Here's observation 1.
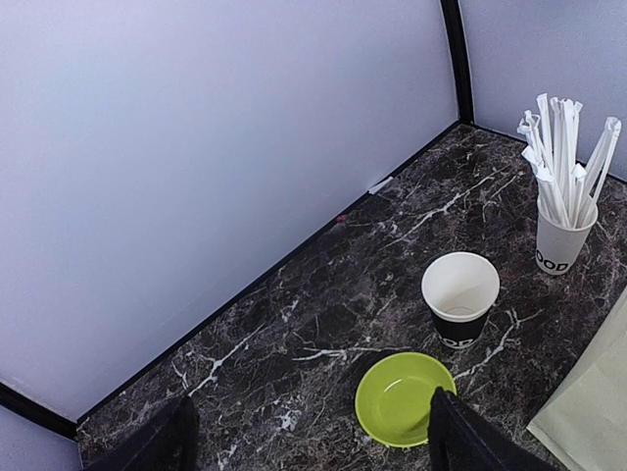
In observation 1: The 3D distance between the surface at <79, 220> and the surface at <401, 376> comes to 48.1 cm.
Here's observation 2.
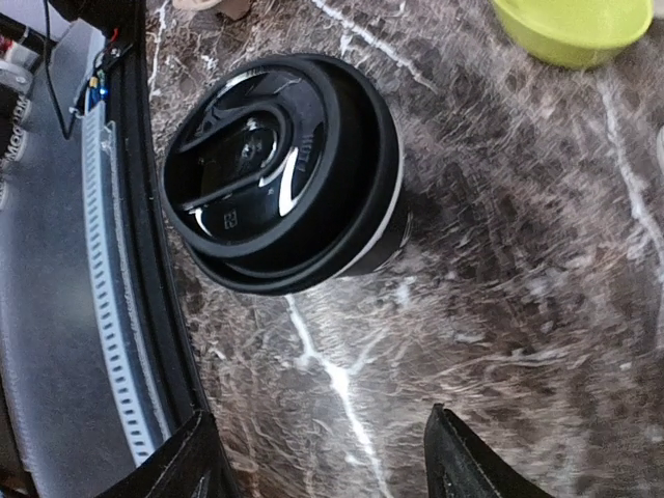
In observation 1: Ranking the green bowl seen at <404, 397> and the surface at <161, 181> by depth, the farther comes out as the surface at <161, 181>.
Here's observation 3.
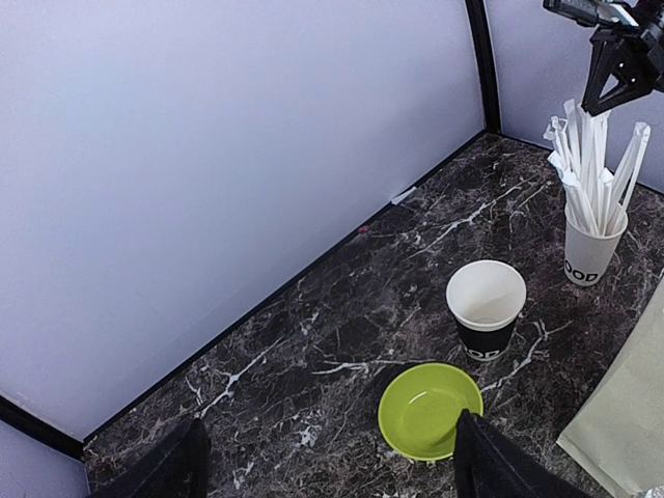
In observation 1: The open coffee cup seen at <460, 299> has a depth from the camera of 37.6 cm.
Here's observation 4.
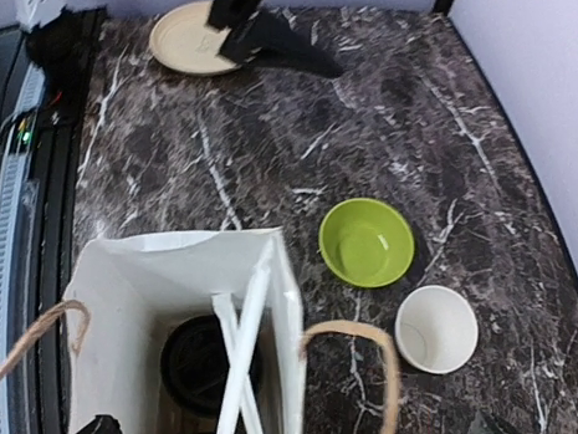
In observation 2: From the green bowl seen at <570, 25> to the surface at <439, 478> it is 27.1 cm.
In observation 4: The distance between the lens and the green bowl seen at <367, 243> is 52.9 cm.
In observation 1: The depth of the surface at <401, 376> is 37.5 cm.
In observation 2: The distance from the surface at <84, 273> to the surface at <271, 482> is 28.9 cm.
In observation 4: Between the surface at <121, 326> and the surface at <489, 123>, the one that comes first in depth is the surface at <121, 326>.
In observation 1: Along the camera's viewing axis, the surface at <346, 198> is 67.2 cm out.
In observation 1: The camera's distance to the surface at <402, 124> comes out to 67.4 cm.
